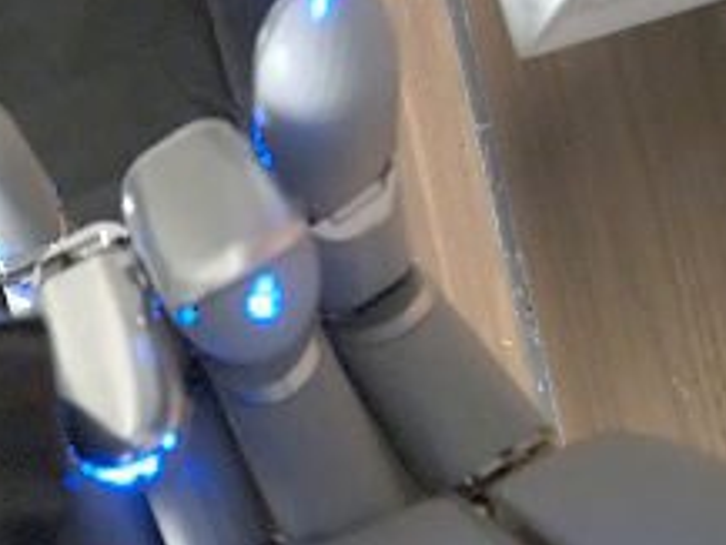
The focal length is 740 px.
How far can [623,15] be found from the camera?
0.730 ft

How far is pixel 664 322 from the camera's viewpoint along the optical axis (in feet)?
0.955

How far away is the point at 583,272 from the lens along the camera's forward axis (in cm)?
33.2

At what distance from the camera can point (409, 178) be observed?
0.505 m

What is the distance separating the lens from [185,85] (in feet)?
2.058

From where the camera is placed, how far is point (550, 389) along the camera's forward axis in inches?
15.01

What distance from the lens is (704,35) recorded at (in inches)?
9.78

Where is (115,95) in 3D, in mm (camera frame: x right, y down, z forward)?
(-207, -140, 616)

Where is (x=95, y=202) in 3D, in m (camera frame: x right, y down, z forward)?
(-0.221, -0.057, 0.602)

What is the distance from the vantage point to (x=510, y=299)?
15.93 inches

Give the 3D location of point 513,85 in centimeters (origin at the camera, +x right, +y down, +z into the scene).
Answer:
(5.6, -7.0, 35.8)

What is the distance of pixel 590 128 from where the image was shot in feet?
1.012
